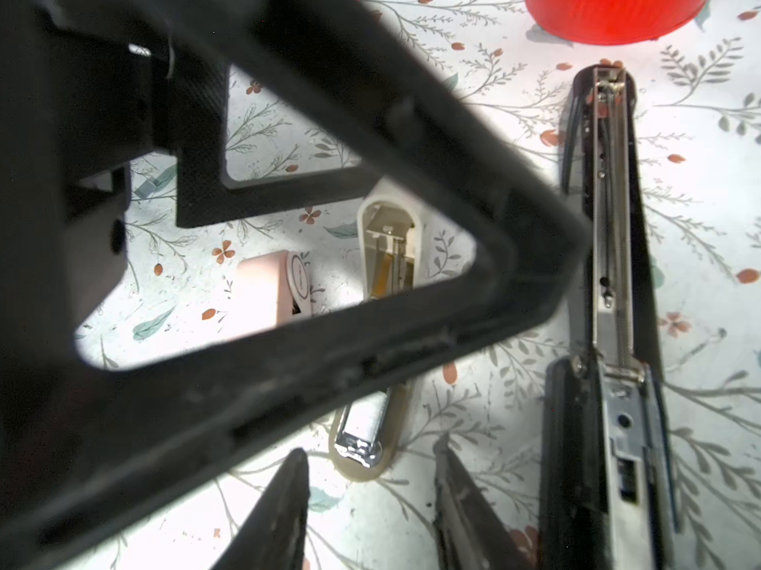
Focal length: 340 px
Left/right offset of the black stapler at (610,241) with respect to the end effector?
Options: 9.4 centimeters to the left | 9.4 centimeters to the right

9.4 centimeters to the right

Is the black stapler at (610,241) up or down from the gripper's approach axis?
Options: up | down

up

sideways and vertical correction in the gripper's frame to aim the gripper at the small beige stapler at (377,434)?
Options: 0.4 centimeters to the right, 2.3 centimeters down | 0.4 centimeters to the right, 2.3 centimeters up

0.4 centimeters to the right, 2.3 centimeters down

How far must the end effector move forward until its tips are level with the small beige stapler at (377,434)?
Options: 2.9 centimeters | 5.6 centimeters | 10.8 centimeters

2.9 centimeters

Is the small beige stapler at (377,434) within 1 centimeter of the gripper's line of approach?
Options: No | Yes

No

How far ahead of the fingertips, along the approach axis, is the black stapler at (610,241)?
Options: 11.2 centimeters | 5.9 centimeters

5.9 centimeters

